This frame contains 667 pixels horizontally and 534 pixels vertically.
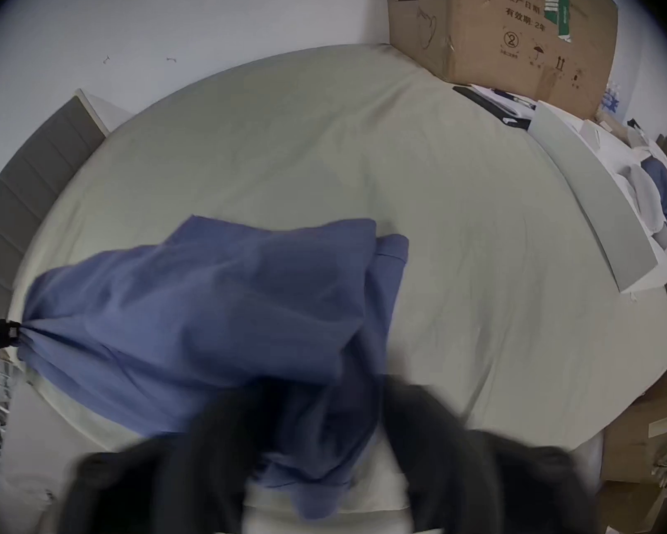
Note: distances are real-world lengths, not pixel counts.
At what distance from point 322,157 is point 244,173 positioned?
8.6 centimetres

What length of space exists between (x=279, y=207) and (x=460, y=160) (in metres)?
0.193

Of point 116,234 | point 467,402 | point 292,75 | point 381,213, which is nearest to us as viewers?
point 467,402

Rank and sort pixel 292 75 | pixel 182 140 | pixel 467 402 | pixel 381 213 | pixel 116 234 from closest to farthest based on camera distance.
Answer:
pixel 467 402
pixel 381 213
pixel 116 234
pixel 182 140
pixel 292 75

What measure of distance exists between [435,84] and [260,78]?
415mm

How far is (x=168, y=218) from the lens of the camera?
0.705 feet

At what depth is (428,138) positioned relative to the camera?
0.774 ft

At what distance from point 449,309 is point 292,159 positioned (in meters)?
0.207

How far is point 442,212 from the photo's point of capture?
17.9 cm

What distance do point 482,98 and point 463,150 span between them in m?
0.227

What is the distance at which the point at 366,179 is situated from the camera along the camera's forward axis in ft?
0.674

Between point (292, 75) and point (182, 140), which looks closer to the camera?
point (182, 140)

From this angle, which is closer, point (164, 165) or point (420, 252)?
point (420, 252)

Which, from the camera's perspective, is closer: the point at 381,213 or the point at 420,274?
the point at 420,274

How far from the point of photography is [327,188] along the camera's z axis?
20.4cm

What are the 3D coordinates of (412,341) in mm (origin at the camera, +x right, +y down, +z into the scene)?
(48, 44, 133)

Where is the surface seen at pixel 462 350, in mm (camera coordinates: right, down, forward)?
(80, 50, 126)

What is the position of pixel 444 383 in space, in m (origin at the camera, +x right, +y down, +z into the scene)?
(0.066, 0.067, 0.117)

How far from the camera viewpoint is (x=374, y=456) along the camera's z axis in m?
0.101

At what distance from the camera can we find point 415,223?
0.176m

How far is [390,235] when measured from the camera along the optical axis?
16.5cm

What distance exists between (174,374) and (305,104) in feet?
1.254

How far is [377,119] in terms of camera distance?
0.263 metres
